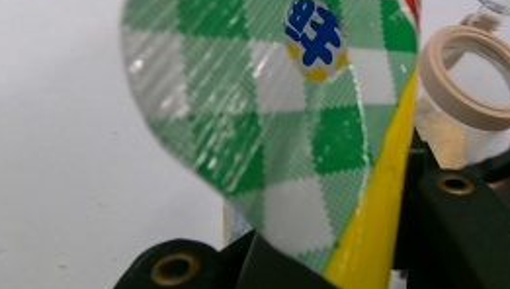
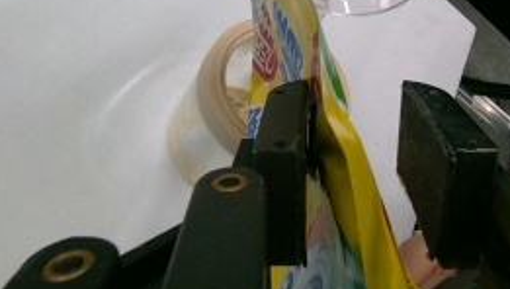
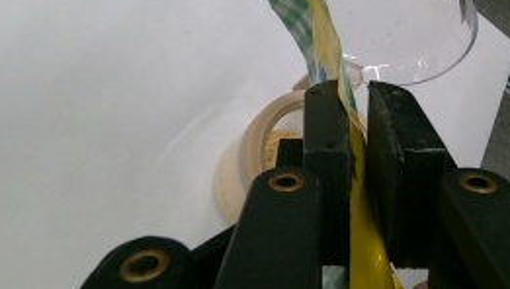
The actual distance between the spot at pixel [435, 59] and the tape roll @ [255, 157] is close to 104 mm.
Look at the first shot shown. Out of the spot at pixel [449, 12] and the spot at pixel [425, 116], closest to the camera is the spot at pixel [425, 116].
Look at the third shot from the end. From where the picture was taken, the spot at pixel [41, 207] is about 276 mm away.
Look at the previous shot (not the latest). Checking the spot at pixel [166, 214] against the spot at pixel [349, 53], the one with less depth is the spot at pixel [166, 214].
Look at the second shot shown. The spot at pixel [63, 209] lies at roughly 254 mm from the camera.
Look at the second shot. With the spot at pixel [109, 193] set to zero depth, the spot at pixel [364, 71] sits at 96 mm.
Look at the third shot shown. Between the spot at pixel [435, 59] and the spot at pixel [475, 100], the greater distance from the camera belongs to the spot at pixel [475, 100].
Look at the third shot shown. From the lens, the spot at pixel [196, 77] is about 320 mm away.
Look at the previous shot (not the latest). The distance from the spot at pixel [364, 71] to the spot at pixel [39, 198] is 256 mm.
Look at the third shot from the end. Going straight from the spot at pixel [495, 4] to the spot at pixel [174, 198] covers 258 mm.
